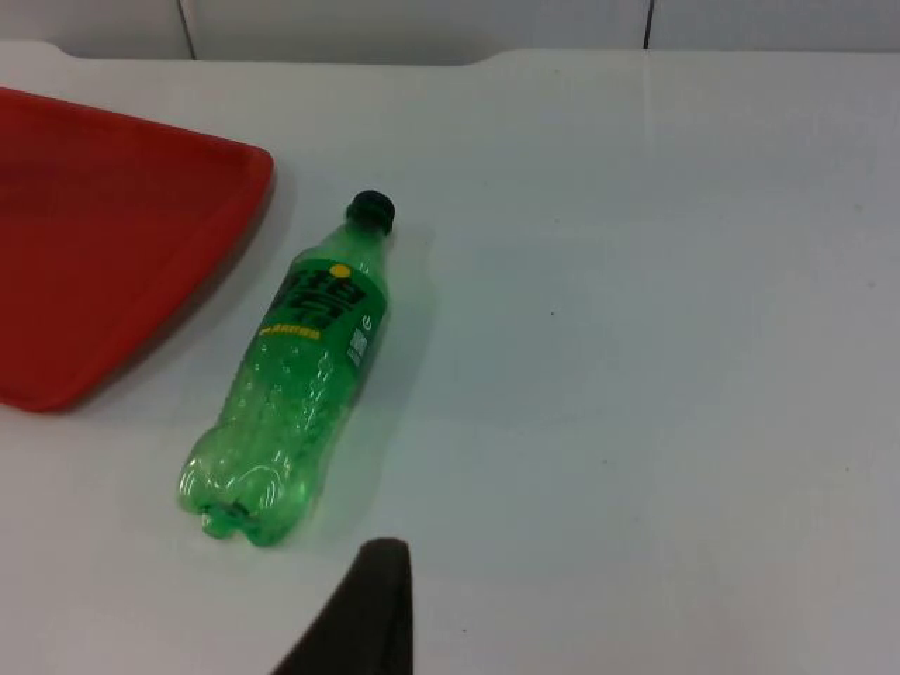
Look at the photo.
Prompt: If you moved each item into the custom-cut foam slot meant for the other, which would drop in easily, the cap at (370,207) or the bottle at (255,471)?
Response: the cap

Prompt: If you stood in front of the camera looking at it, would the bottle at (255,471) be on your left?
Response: no

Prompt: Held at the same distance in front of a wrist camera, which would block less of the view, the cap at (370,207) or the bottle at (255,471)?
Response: the cap

